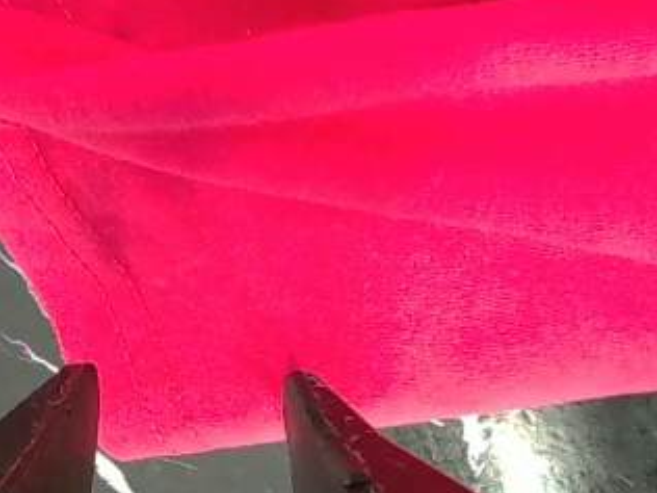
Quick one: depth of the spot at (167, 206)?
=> Roughly 0.140 meters.
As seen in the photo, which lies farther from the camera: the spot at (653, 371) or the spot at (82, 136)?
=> The spot at (653, 371).
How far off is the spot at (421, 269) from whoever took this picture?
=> Roughly 0.142 meters.
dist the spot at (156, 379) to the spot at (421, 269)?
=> Roughly 0.055 meters.
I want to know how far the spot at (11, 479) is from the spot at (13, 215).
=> Roughly 0.063 meters.
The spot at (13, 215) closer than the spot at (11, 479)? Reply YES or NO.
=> NO.
